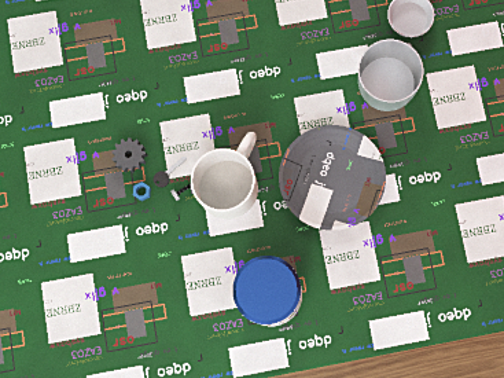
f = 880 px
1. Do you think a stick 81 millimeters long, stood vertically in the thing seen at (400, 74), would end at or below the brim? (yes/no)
no
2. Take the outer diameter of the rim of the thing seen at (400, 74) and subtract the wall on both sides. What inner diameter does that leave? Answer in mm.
75
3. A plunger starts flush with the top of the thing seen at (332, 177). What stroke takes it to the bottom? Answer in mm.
9
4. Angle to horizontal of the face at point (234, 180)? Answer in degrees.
0
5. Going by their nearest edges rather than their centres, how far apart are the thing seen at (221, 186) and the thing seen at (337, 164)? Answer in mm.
26
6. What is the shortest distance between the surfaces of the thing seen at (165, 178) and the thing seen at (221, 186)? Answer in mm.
27
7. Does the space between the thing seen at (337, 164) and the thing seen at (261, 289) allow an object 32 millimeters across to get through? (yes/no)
yes
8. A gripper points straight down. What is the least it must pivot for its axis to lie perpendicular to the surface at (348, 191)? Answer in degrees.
0
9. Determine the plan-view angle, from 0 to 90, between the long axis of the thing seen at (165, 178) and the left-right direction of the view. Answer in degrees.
51
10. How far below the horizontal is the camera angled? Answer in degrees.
79
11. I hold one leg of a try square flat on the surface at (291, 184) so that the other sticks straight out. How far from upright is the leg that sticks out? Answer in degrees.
25
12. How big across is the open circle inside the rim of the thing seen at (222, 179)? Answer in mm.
70
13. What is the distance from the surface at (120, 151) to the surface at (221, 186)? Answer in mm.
131
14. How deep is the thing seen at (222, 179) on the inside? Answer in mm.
58
